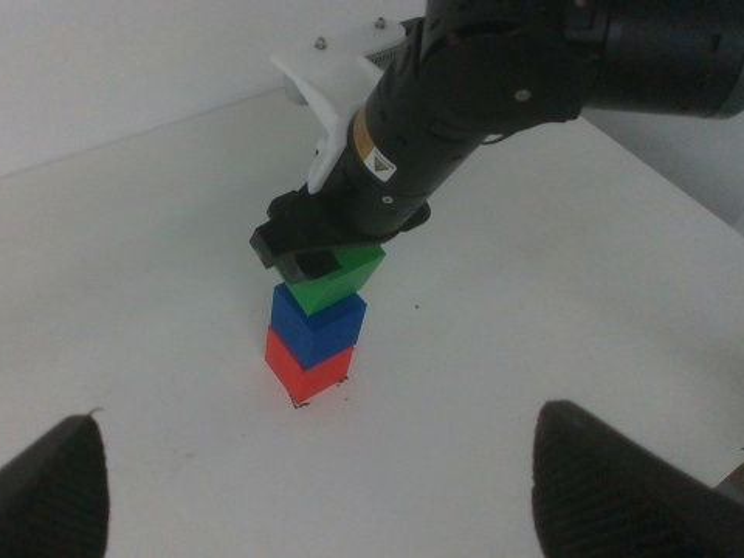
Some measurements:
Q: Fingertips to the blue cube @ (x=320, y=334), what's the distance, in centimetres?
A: About 37.9 cm
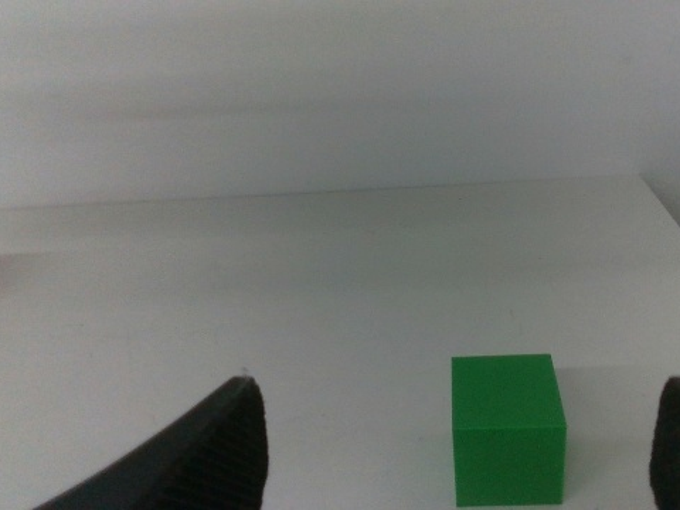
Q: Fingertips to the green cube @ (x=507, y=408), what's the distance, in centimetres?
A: About 18.4 cm
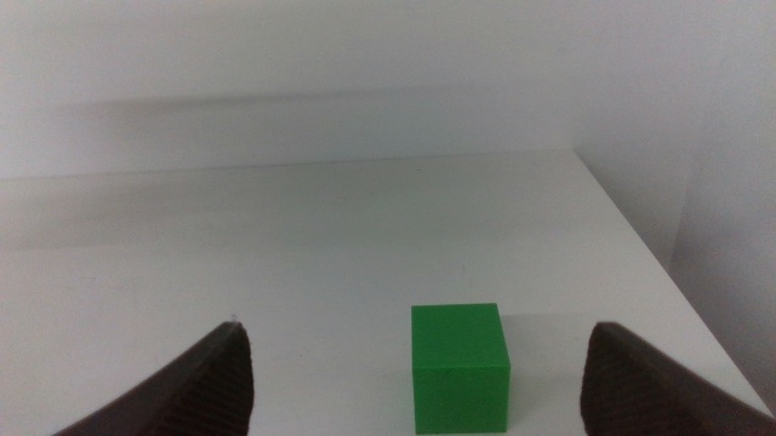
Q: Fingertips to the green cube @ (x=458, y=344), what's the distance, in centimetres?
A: About 18.6 cm
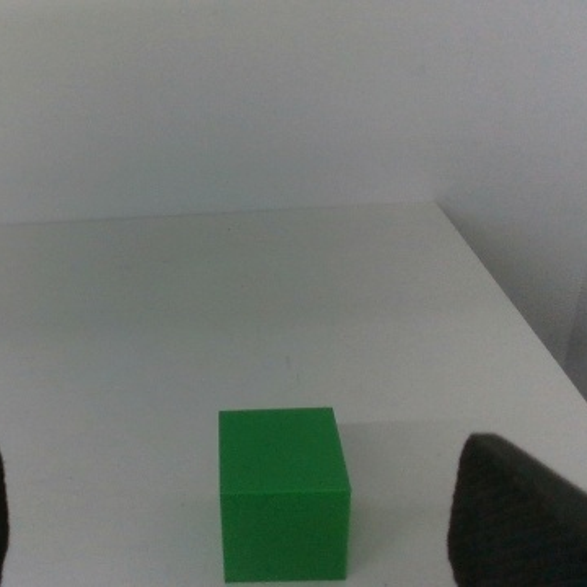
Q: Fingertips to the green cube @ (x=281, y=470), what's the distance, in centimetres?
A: About 18.5 cm
